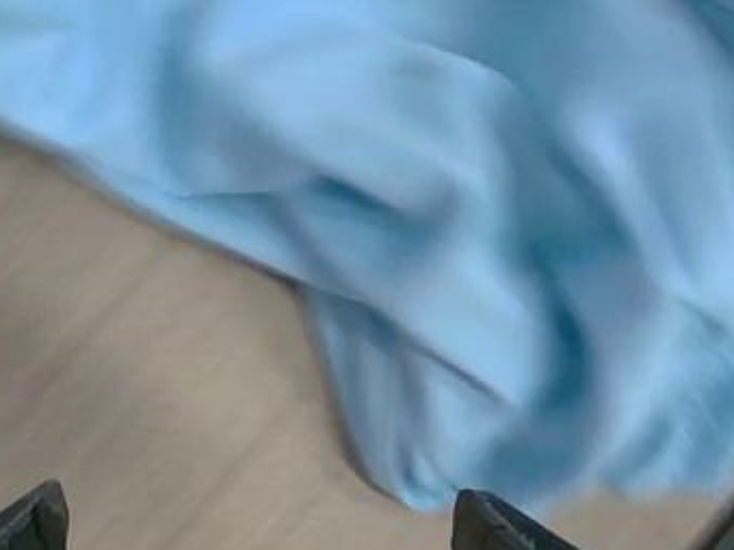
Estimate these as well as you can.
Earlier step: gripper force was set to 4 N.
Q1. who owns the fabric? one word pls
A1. Unknown

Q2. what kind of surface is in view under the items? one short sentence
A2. It's a light brown surface that looks like wood.

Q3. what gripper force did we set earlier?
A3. 4 N

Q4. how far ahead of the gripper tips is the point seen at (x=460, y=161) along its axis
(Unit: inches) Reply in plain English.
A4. Projected onto the approach axis, the distance from the fingertips to the point seen at (x=460, y=161) comes to 5.0 inches.

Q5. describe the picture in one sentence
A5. A slightly blurry wrist-camera view of crumpled light blue fabric on a light brown, wood-like surface, with dark gripper tips at the bottom edge.

